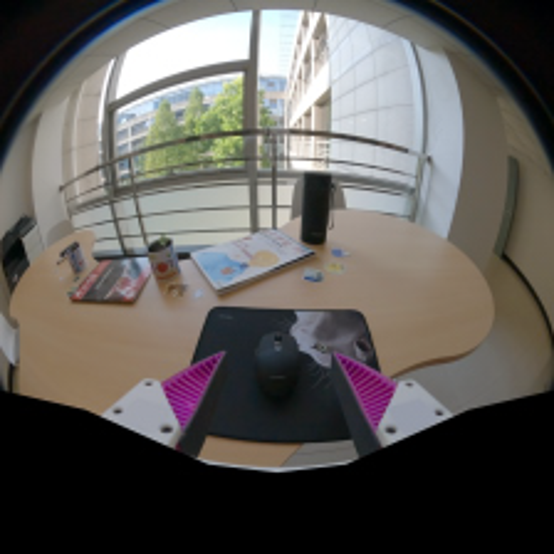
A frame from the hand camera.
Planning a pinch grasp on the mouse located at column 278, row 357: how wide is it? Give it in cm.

5.6 centimeters.

